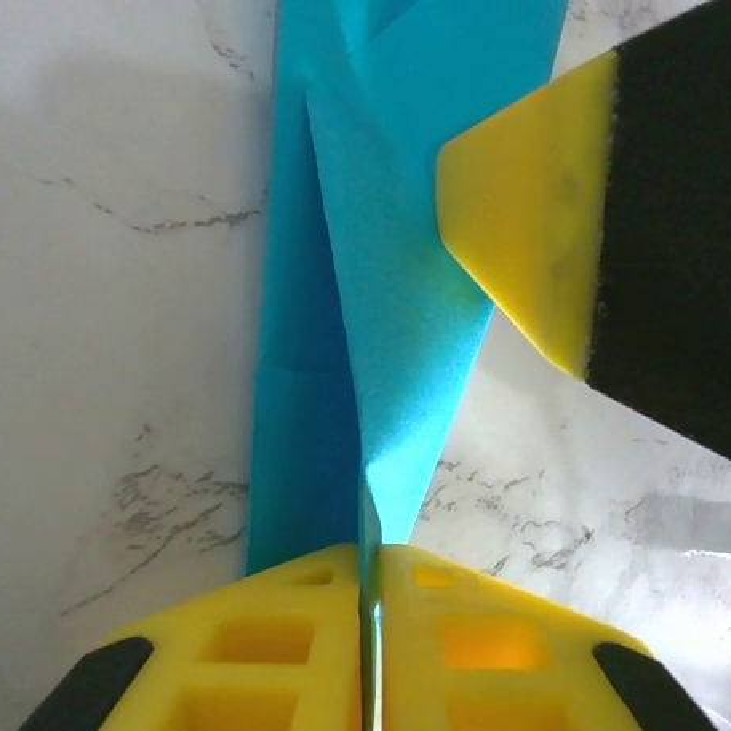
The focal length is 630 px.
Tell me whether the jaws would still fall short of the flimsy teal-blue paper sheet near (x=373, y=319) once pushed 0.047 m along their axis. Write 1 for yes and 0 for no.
0
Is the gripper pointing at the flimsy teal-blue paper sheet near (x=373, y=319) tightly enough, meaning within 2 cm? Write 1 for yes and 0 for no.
0
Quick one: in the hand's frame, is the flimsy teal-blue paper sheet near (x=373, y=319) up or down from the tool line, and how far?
up by 0.033 m
